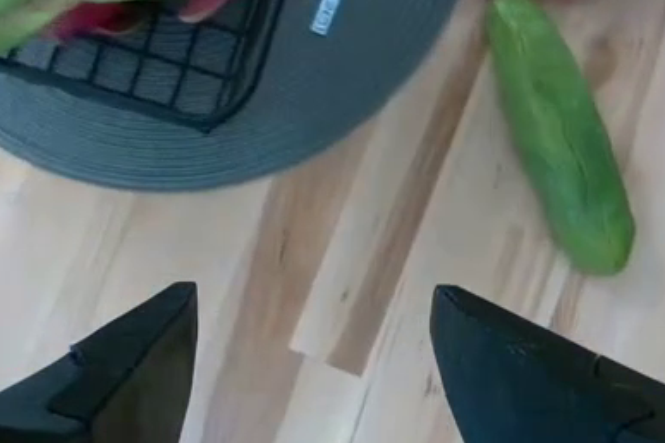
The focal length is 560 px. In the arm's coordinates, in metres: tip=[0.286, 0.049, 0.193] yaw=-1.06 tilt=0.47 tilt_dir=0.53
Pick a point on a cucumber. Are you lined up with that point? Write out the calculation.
Cucumber: at (555, 124)
Going straight down, the gripper lands at: (300, 292)
Offset right in the picture ≈ 0.132 m
Offset up in the picture ≈ 0.086 m
Picture right, in the arm's axes = (cos(yaw), sin(yaw)) = (cos(-1.06), sin(-1.06)) = (0.489, -0.872)
Picture up, in the arm's axes = (-sin(yaw), cos(yaw)) = (0.872, 0.489)
Move = offset right × picture right + offset up × picture up = 0.132 × (0.489, -0.872) + 0.086 × (0.872, 0.489) = (0.140, -0.073) m
Goal = tip + move = (0.286, 0.049) + (0.140, -0.073) = (0.426, -0.024) m
Length of the move = √(0.140² + (-0.073)²) = 0.158 m
Lined up (within 0.02 m)? 0.158 ≥ 0.02, so no
